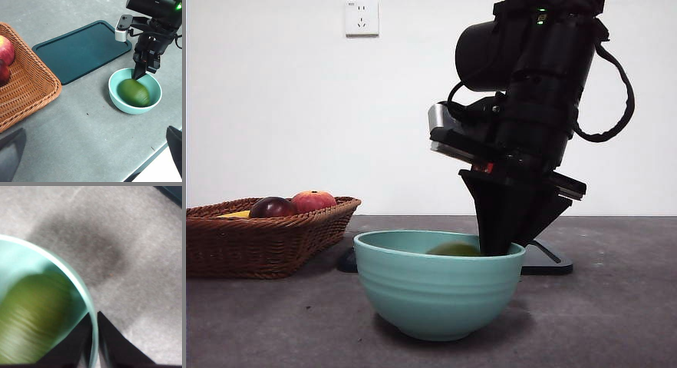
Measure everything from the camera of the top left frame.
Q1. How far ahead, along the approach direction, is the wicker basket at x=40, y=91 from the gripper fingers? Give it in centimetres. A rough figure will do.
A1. 31

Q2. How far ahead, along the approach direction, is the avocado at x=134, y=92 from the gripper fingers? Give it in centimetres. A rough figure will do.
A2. 29

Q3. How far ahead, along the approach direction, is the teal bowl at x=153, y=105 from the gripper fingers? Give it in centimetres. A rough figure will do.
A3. 25

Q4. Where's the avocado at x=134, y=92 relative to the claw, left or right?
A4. right

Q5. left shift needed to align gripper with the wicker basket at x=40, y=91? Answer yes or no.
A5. Yes.

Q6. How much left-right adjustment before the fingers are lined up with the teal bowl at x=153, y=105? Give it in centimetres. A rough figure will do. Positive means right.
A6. 12

